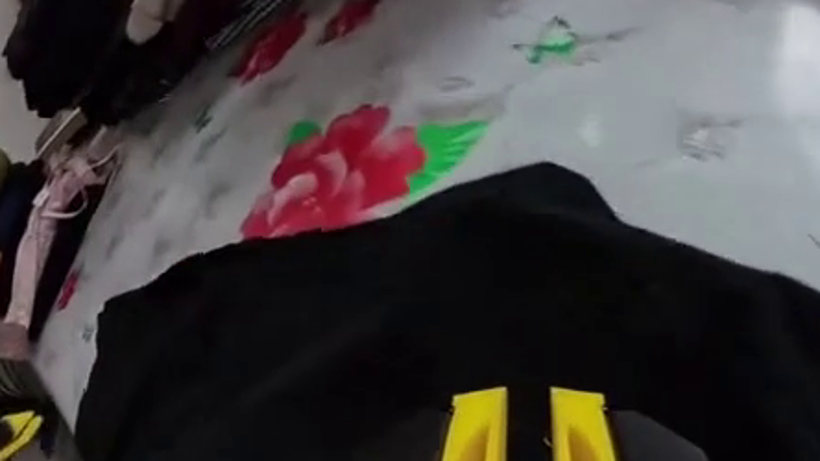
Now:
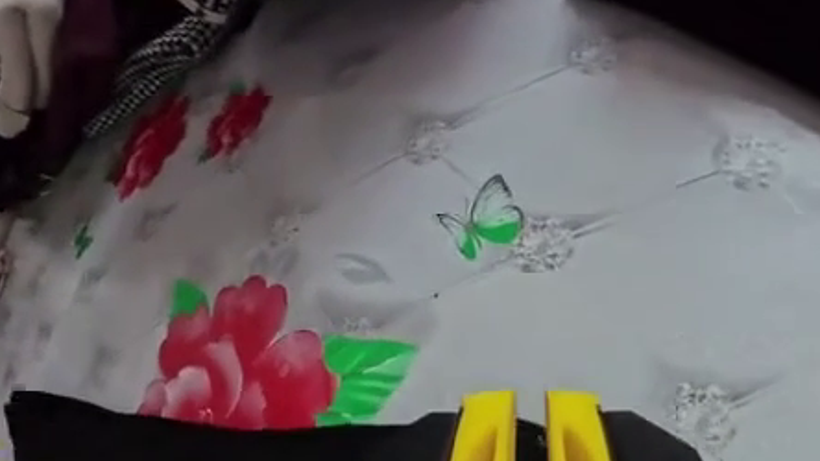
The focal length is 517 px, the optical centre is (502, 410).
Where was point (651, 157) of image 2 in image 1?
out of view
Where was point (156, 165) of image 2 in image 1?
[277, 56]
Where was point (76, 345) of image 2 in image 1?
[191, 192]
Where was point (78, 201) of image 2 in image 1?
[198, 96]
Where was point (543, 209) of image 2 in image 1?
[592, 32]
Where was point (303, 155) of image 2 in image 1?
[409, 26]
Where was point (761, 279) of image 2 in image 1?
[755, 58]
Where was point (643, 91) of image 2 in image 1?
out of view
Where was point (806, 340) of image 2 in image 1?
[791, 90]
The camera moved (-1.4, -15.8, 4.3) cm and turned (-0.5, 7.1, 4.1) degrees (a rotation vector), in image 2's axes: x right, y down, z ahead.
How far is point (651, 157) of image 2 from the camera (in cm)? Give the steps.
Match in image 1: out of view, so can't triangulate
Depth by eye ≈ 23.8 cm
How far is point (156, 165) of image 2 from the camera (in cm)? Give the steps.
Match in image 1: (277, 56)
Lens distortion: too large to triangulate
Depth by eye ≈ 40.7 cm
